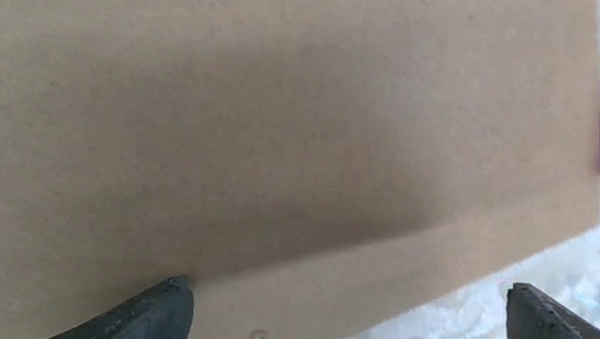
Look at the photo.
Question: Give the depth of the spot at (114, 116) relative to the camera. Tell me briefly.
Answer: About 13.5 cm from the camera.

Question: Depth-wise, which is further back, the spot at (579, 290) or the spot at (198, 94)? Answer in a sentence.
Answer: I think the spot at (579, 290).

Question: Work out whether the spot at (461, 72) or the spot at (97, 52) is the more distant one. Answer in a sentence.
Answer: The spot at (461, 72) is the more distant one.

Question: What's the range from the camera to the spot at (387, 287)? Tell me briefly.
Answer: Approximately 17.4 cm.

Question: What's the camera's distance to the spot at (341, 220)? Answer in a sentence.
Answer: It's roughly 16.1 cm from the lens.

